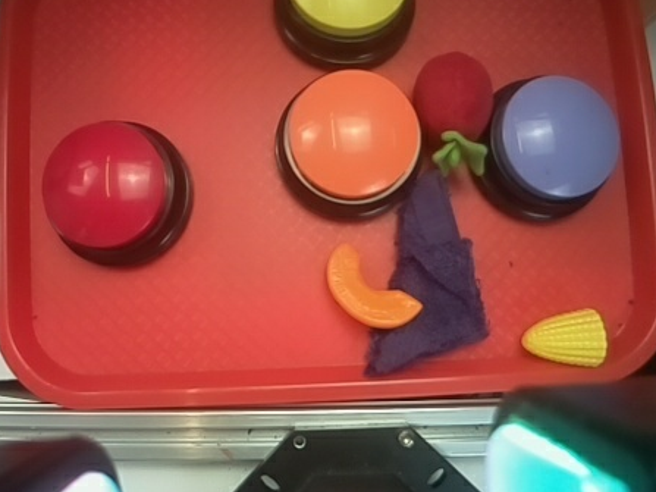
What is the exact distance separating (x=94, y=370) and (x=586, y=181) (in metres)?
0.31

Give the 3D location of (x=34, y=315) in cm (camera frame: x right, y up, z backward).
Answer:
(-17.9, -4.1, -28.2)

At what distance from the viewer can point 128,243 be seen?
0.27 metres

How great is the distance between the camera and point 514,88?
0.29 m

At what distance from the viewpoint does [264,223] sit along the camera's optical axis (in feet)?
0.97

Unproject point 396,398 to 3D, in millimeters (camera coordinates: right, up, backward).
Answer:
(41, -90, -281)

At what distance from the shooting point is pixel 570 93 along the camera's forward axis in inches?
11.18

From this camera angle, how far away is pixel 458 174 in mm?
305

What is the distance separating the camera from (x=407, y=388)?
275 millimetres

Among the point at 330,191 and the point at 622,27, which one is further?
the point at 622,27

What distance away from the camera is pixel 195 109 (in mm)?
303

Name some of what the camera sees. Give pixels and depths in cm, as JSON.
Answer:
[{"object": "small glossy orange crescent wedge", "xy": [370, 292], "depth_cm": 27.7}, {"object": "orange button", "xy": [350, 135], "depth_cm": 26.9}, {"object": "red tray", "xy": [203, 316], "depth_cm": 28.8}, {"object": "purple cloth", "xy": [433, 275], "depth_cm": 27.7}]

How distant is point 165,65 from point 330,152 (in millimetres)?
127

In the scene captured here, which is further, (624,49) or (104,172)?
(624,49)

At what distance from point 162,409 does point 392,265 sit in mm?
162

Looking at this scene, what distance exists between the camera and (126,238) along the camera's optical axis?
0.862 ft

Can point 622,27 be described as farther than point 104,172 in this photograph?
Yes

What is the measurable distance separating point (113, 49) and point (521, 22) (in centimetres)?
26.3
